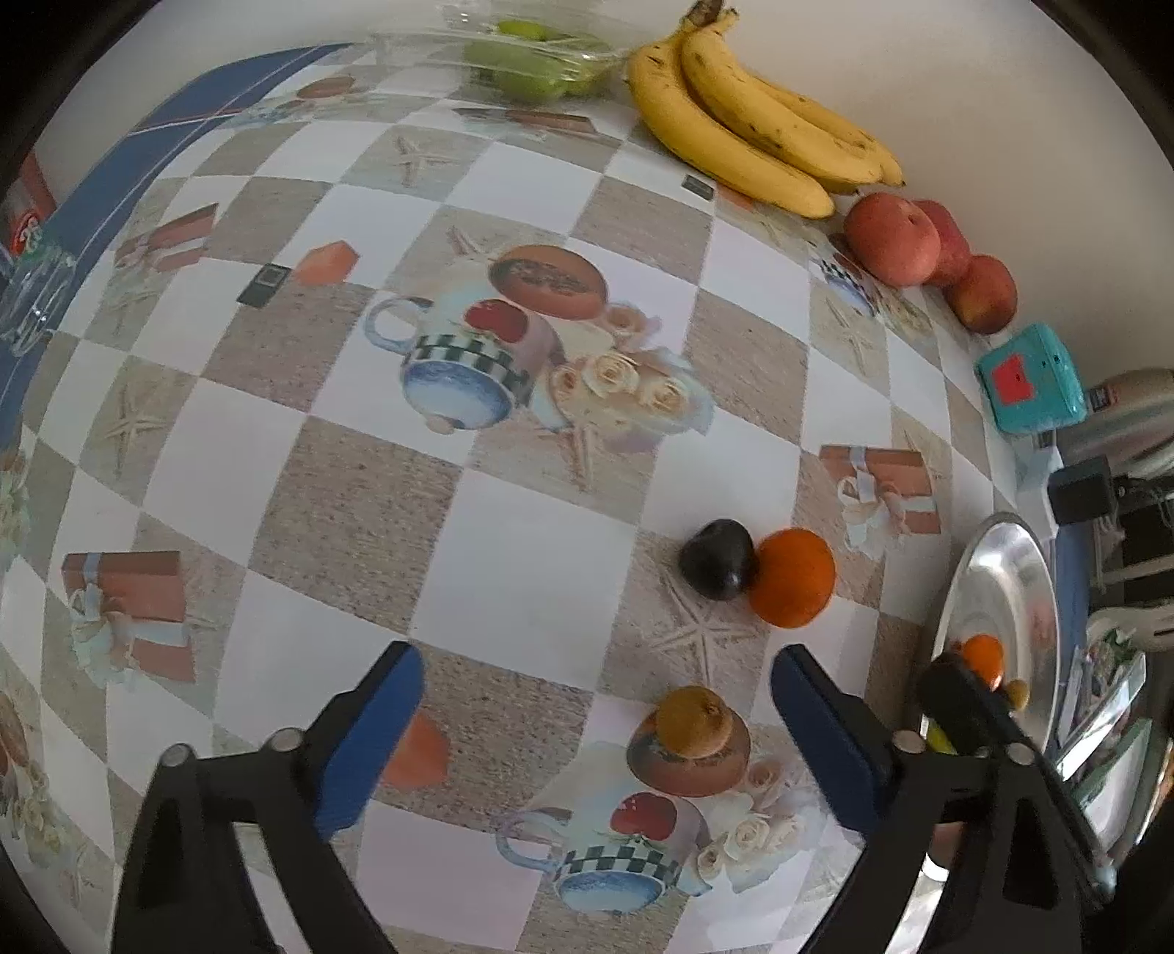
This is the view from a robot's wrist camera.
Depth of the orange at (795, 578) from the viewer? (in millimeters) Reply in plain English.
142 mm from the camera.
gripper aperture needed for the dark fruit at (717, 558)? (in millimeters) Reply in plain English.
My estimate is 27 mm.
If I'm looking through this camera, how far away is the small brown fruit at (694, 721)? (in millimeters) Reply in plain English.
Roughly 132 mm from the viewpoint.
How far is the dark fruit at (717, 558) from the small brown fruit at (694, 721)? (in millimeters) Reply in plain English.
It's about 55 mm.
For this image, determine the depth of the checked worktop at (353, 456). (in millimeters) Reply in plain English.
Looks like 142 mm.
